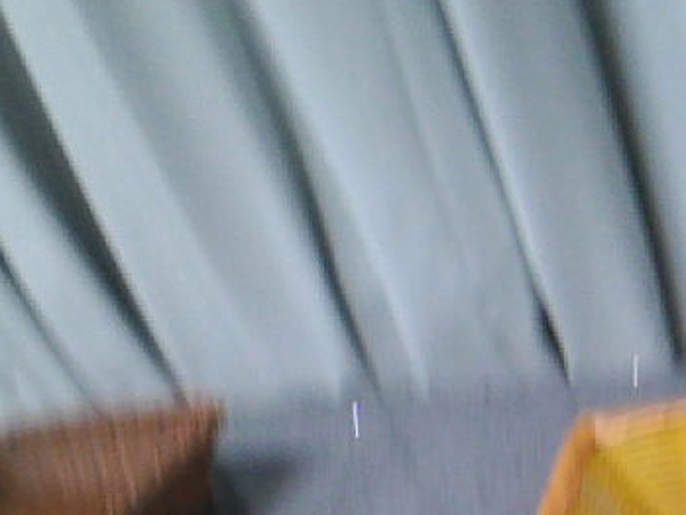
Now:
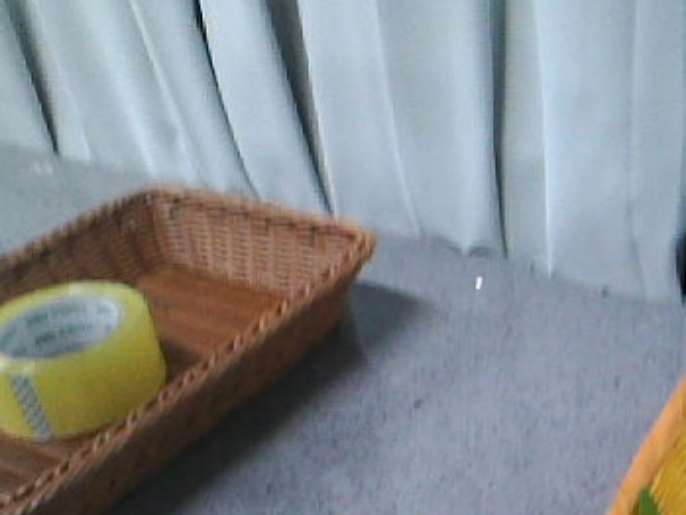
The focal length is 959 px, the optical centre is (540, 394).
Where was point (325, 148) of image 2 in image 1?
[164, 337]
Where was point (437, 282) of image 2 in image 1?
[310, 431]
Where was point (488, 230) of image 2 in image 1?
[351, 371]
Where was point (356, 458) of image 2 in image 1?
out of view
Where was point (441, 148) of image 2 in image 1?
[279, 298]
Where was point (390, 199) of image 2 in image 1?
[244, 368]
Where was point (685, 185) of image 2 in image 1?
[527, 255]
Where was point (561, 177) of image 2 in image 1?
[404, 286]
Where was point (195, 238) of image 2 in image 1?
[40, 463]
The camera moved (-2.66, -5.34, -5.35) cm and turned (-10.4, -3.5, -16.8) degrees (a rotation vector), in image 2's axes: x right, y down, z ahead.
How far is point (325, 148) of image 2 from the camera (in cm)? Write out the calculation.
Same point in image 1: (164, 337)
Lens distortion: small
Without the rotation = (164, 337) rotated by (10.4, 3.5, 16.8) degrees = (275, 63)
Parallax in y = 63 - 148 = -85 px
Pixels from centre = 63 - 394 = -331 px
Depth = (focal length × move down - pixels from centre × move ahead) / parallax = (959 × (-5.34) - (-331) × (-5.35)) / (-85) = (-5121.06 - 1770.85) / (-85) = -6891.91 / (-85) = 81.1 cm
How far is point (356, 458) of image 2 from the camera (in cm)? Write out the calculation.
Same point in image 1: out of view, so can't triangulate
Depth by eye ≈ 59.8 cm
